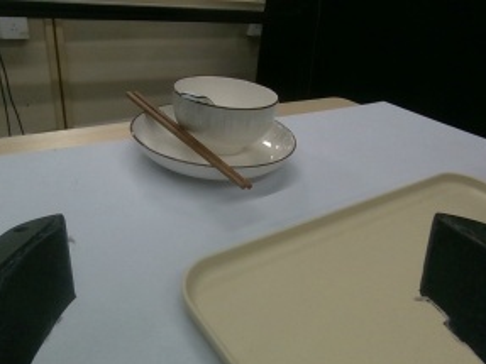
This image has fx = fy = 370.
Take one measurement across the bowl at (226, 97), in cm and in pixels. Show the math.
Real span ≈ 10.3 cm
Edges: (174, 107), (272, 124)
Span in pixels = √((272 - 174)² + (124 - 107)²) = 99 px
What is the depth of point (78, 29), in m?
1.352
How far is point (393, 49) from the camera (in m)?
1.130
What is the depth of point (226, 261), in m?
0.262
